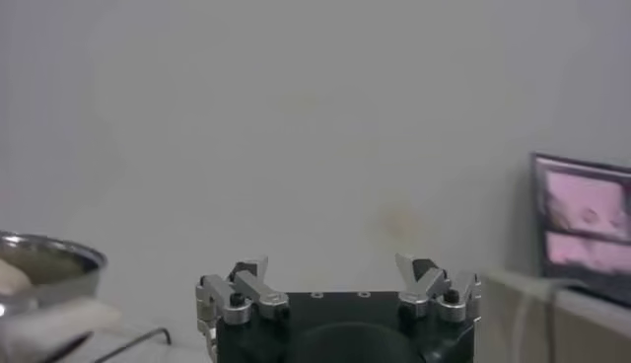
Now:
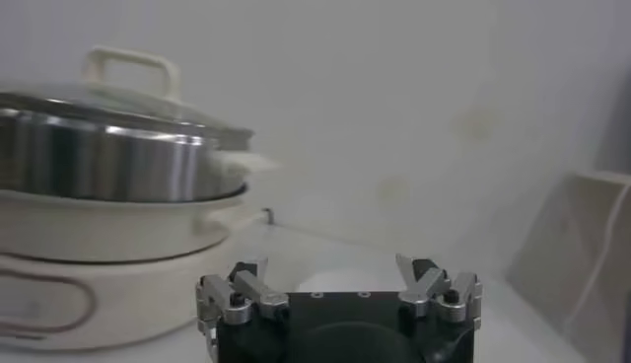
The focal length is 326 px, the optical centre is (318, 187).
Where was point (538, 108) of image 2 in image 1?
[445, 207]
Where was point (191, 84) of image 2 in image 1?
[87, 185]
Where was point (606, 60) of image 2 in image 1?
[497, 164]
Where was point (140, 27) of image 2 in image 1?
[33, 125]
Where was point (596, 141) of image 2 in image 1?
[502, 239]
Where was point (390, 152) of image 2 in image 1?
[304, 256]
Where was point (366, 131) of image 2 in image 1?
[277, 234]
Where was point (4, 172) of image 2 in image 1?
out of view
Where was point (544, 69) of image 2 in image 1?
[445, 171]
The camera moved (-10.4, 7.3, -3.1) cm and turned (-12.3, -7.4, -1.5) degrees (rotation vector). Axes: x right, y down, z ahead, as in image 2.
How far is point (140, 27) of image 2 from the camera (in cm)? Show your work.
Same point in image 1: (33, 125)
Lens distortion: small
With the camera's turn undone = (33, 125) rotated by (12.3, 7.4, 1.5) degrees = (87, 51)
Shift in x = 87 − 140 = -53 px
Pixels from centre = 87 − 318 = -231 px
Depth = (focal length × move right − pixels from centre × move ahead) / shift = (326 × (-10.4) − (-231) × (-3.1)) / (-53) = (-3390.4 − 716.1) / (-53) = -4106.5 / (-53) = 77.5 cm
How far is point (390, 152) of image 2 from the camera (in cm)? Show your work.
Same point in image 1: (304, 256)
Lens distortion: small
With the camera's turn undone = (304, 256) rotated by (12.3, 7.4, 1.5) degrees = (345, 185)
Shift in x = 345 − 390 = -45 px
Pixels from centre = 345 − 318 = 27 px
Depth = (focal length × move right − pixels from centre × move ahead) / shift = (326 × (-10.4) − 27 × (-3.1)) / (-45) = (-3390.4 − (-83.7)) / (-45) = -3306.7 / (-45) = 73.5 cm
